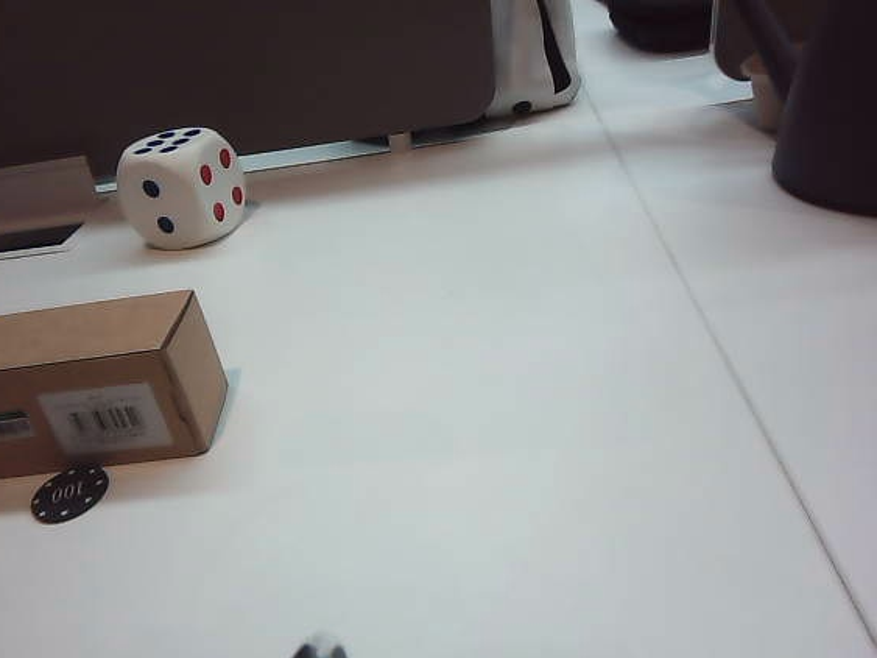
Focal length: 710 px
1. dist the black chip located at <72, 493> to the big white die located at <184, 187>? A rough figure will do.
0.30 m.
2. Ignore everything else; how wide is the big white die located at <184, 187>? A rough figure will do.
0.11 m.
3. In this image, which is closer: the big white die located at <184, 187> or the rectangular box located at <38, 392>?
The rectangular box.
